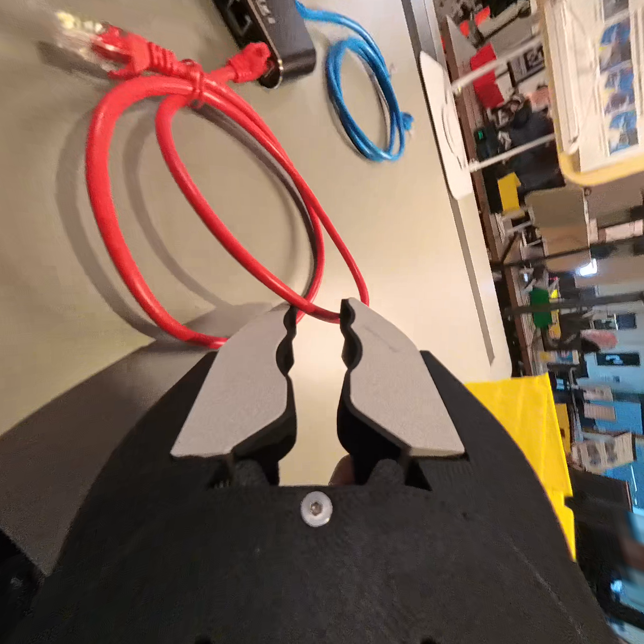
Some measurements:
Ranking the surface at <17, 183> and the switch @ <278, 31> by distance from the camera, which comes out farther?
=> The switch @ <278, 31>.
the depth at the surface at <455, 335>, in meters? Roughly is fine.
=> 0.42 meters.
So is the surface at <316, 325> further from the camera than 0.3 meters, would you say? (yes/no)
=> No.
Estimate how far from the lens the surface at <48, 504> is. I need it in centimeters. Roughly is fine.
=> 10 centimeters.
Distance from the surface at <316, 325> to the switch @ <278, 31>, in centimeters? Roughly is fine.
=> 19 centimeters.
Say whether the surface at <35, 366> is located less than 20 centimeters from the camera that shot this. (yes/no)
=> Yes.
